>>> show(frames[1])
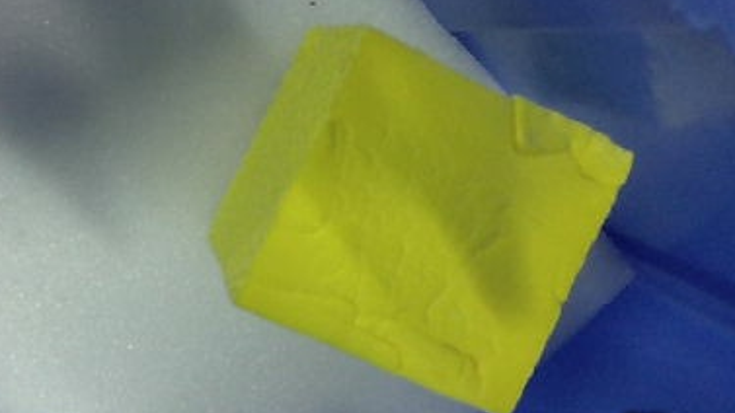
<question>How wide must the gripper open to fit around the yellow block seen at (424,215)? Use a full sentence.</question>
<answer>The yellow block seen at (424,215) has a width of 79 millimetres.</answer>
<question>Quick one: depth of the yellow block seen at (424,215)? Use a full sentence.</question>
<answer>Measured from the camera, the yellow block seen at (424,215) is 172 millimetres away.</answer>
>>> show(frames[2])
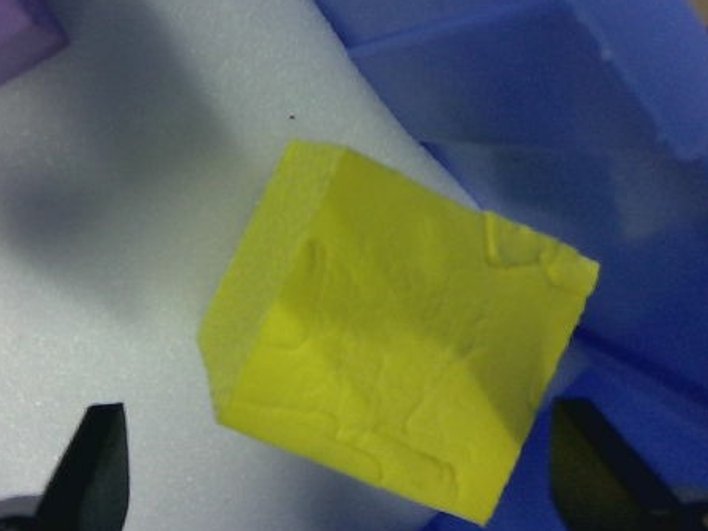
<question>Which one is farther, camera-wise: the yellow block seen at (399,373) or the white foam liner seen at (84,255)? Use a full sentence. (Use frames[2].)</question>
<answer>Between the yellow block seen at (399,373) and the white foam liner seen at (84,255), the greater distance from the camera belongs to the white foam liner.</answer>
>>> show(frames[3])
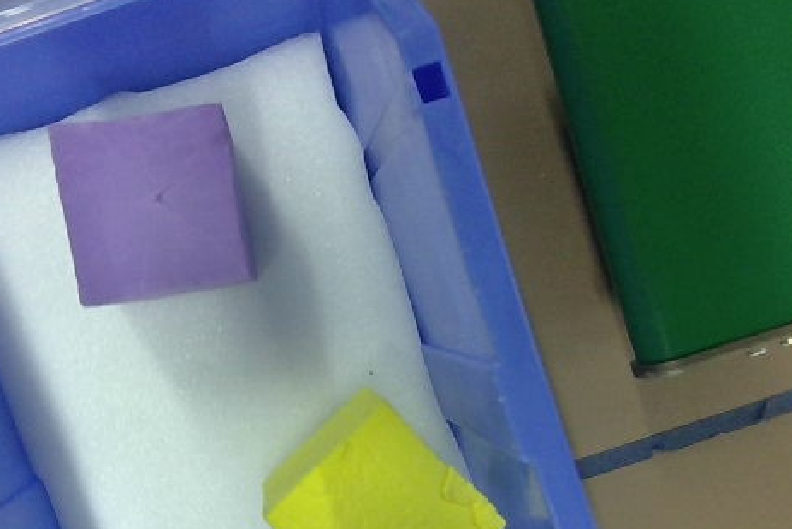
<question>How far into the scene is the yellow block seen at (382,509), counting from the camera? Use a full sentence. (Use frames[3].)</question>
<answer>The yellow block seen at (382,509) appears at a camera distance of 271 millimetres.</answer>
